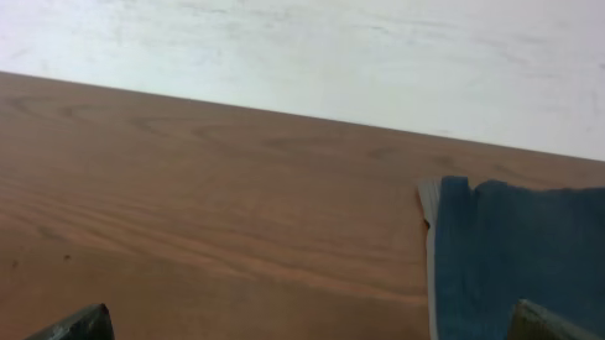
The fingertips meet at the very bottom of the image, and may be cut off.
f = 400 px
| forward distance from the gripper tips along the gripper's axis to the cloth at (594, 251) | 255mm |
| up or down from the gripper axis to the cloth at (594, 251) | Down |
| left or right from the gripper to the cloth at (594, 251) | Right |
